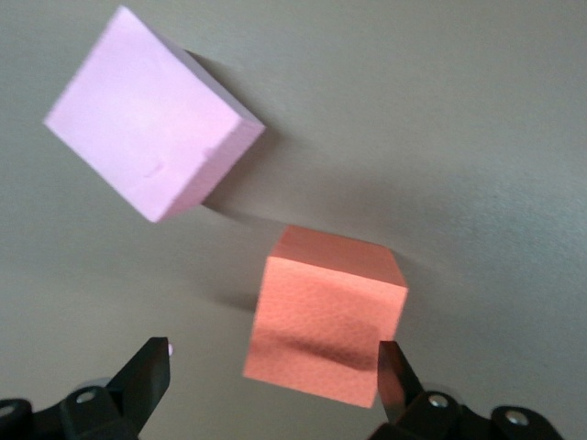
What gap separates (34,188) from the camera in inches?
8.48

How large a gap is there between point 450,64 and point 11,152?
0.841 feet

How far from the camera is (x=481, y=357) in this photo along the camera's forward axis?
211 millimetres

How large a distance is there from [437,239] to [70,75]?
228mm

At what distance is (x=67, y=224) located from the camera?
21.8 cm

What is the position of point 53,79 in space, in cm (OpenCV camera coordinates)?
(-13.9, -8.3, 20.1)

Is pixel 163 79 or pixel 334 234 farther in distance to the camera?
pixel 334 234

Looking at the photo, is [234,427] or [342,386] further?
[234,427]

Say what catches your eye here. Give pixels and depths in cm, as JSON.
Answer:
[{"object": "orange block", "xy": [326, 316], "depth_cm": 15.0}, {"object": "pink block", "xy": [148, 124], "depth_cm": 14.3}]

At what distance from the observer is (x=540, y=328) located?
0.672 ft

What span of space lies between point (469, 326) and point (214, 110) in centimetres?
18.4

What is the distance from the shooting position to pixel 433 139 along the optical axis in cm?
19.0

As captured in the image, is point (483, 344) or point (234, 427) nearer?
point (483, 344)

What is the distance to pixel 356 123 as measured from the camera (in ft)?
0.630

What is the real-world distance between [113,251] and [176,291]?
1.82 inches

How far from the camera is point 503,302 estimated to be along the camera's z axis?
0.668ft

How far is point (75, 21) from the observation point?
19.4 centimetres

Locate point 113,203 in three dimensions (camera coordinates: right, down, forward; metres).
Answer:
(-0.110, -0.013, 0.213)
